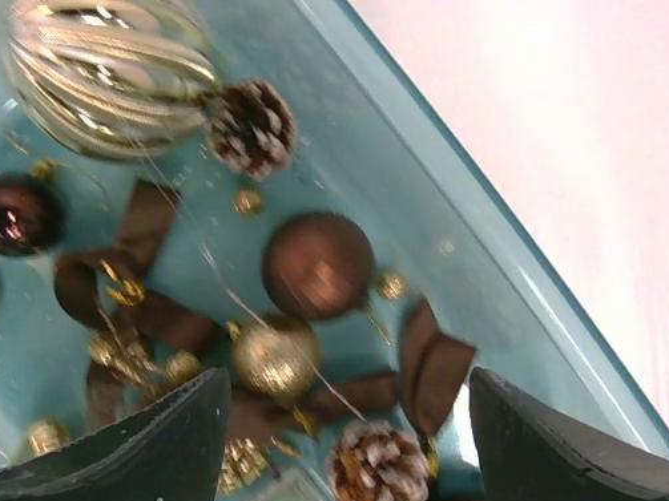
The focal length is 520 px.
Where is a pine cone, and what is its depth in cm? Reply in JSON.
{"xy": [253, 129], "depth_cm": 21.8}
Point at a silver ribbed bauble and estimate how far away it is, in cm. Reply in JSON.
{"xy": [111, 73], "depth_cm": 18.8}
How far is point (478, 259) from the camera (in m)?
0.256
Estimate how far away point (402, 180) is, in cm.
25.4
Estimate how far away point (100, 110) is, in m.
0.194
